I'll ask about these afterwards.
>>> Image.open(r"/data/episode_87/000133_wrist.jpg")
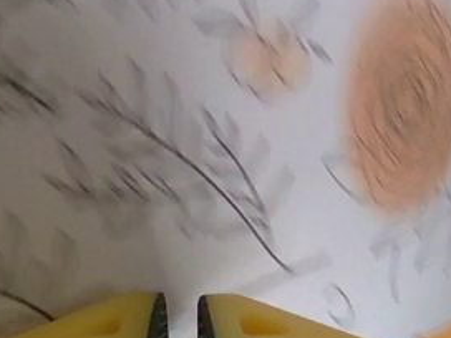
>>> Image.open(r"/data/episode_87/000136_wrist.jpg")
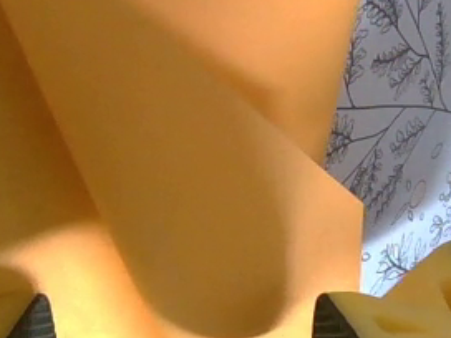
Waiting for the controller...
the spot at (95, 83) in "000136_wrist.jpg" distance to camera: 0.08 m
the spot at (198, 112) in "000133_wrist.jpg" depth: 0.10 m
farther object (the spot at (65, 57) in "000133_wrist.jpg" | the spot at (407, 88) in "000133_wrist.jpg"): The spot at (407, 88) in "000133_wrist.jpg"
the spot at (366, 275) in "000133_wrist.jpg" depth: 0.14 m
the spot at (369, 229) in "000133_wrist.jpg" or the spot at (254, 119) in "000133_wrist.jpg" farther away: The spot at (369, 229) in "000133_wrist.jpg"
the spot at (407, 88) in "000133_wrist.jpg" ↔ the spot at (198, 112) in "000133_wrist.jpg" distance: 0.06 m
